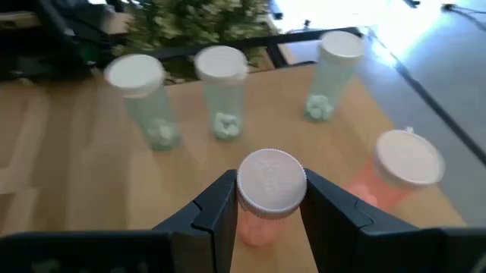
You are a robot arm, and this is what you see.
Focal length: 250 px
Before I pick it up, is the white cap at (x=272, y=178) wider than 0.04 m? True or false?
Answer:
False
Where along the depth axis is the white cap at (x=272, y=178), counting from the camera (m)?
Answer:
0.093 m
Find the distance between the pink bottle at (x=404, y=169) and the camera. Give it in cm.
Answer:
9.6 cm
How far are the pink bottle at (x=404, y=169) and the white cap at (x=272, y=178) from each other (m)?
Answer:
0.053 m
